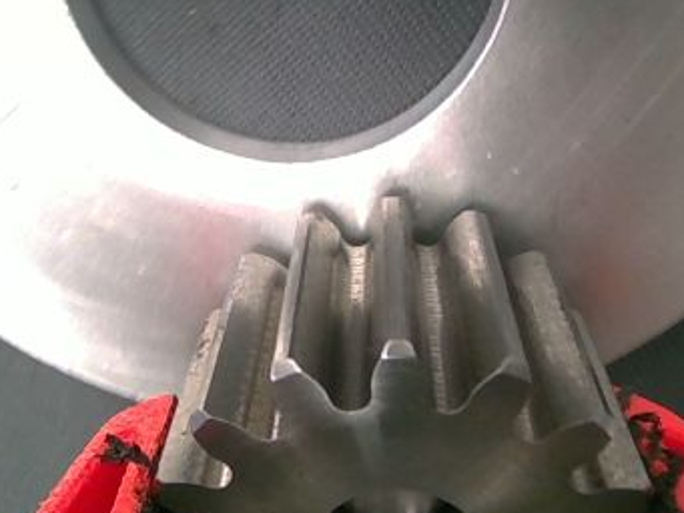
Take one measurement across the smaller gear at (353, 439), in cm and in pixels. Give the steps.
Physical size ≈ 4.4 cm
Edges: (190, 418), (647, 478)
Size in the image = √((647 − 190)² + (478 − 418)²) = 461 px
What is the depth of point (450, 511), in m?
0.083
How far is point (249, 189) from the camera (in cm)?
10.2
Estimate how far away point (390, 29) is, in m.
0.096
